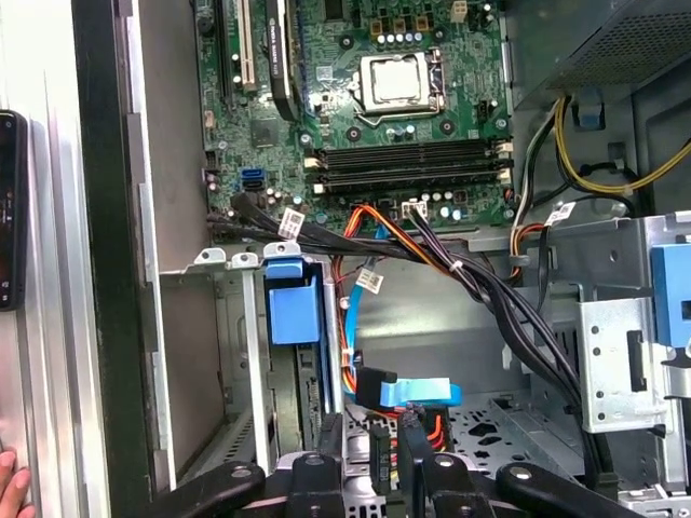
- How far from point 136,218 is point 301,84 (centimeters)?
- 18.0 centimeters
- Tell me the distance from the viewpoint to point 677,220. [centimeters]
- 19.2 centimeters
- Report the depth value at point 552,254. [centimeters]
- 28.1 centimeters
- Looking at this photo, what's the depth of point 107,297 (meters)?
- 0.184 meters
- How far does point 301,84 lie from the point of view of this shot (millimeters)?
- 315 millimeters
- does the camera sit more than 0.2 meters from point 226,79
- Yes
